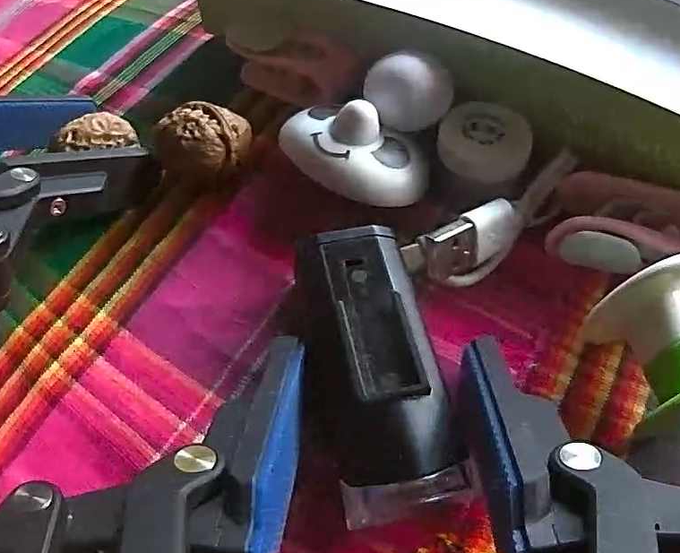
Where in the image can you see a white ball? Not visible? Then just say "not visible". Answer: 411,85
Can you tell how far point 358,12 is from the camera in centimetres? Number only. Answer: 16
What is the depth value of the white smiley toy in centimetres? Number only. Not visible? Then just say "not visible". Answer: 14
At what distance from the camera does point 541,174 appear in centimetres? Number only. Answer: 14
